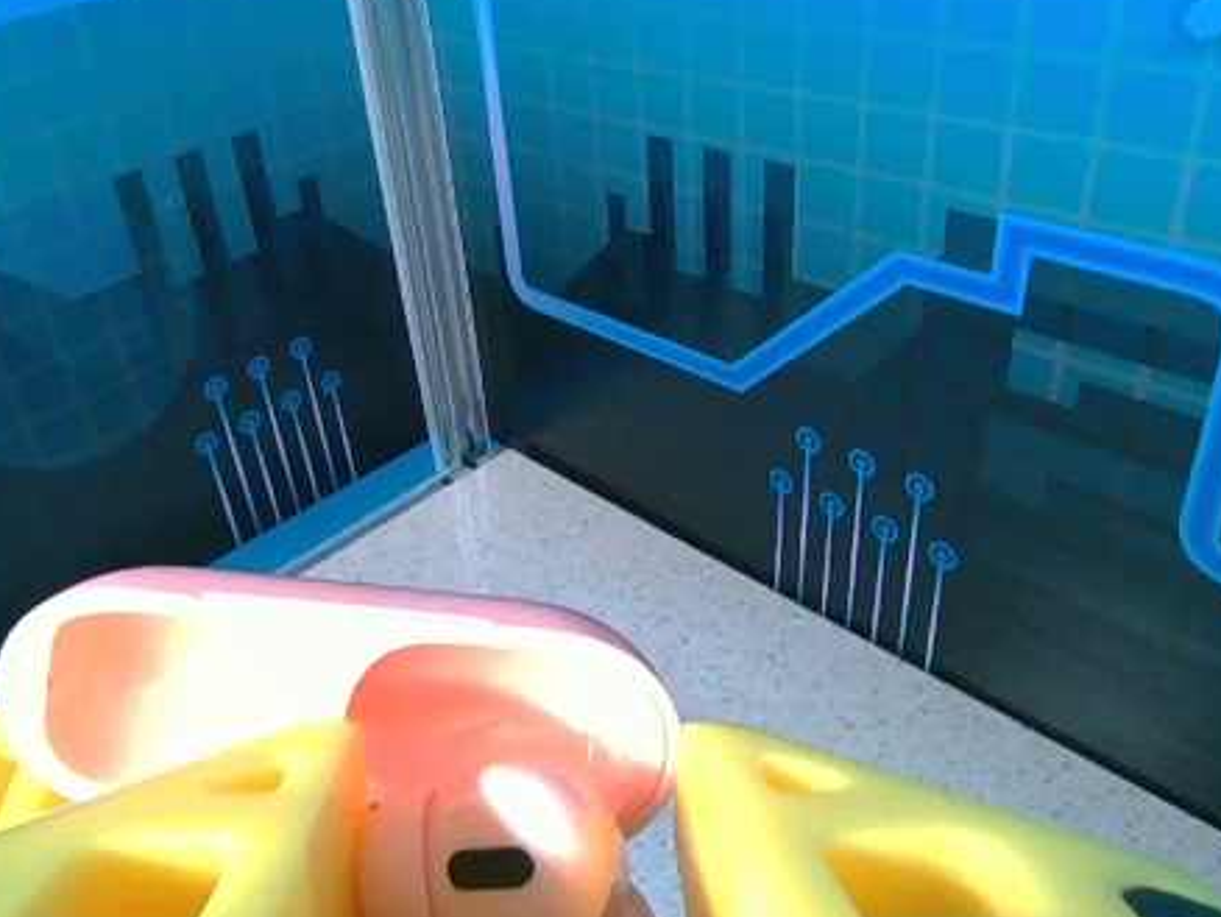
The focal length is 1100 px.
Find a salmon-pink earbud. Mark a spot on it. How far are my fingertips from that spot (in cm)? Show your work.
Where the fingertips would meet: at (519, 776), depth ≈ 9.3 cm
Salmon-pink earbud: at (494, 868), depth ≈ 8.6 cm
Ahead = object depth − fingertip depth = 8.6 − 9.3 = -0.7 cm
Right of the fingertips ≈ -0.2 cm
Down from the fingertips ≈ 0.5 cm
Straight-line distance = √(ahead² + right² + down²) = √((-0.7)² + (-0.2)² + 0.5²) = 0.9 cm
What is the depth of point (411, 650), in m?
0.09
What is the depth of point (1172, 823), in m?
0.55
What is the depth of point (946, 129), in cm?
51.5
